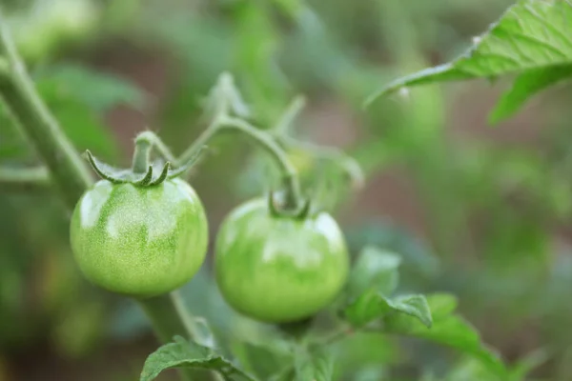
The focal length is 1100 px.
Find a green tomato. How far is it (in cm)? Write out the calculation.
Pixel: (139, 236)
Endpoints: (71, 238), (207, 235)
Size in pixels = √((207 − 71)² + (238 − 235)²) = 136 px
Actual size ≈ 4.3 cm
Depth = focal length × actual size ÷ size in pixels = 1100 × 4.3 ÷ 136 = 34.8 cm
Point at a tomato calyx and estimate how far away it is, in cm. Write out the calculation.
Pixel: (140, 168)
Endpoints: (93, 169), (195, 162)
Size in pixels = √((195 − 93)² + (169 − 162)²) = 102 px
Actual size ≈ 3.3 cm
Depth = focal length × actual size ÷ size in pixels = 1100 × 3.3 ÷ 102 = 35.6 cm
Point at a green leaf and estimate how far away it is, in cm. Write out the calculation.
Pixel: (446, 331)
Endpoints: (387, 315), (506, 370)
Size in pixels = √((506 − 387)² + (370 − 315)²) = 131 px
Actual size ≈ 4.6 cm
Depth = focal length × actual size ÷ size in pixels = 1100 × 4.6 ÷ 131 = 38.6 cm
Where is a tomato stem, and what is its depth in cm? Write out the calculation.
Pixel: (141, 156)
Endpoints: (139, 172), (144, 139)
Size in pixels = √((144 − 139)² + (172 − 139)²) = 33 px
Actual size ≈ 1.1 cm
Depth = focal length × actual size ÷ size in pixels = 1100 × 1.1 ÷ 33 = 36.7 cm
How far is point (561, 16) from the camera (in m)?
0.345
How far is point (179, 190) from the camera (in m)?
0.355
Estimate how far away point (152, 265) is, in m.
0.347
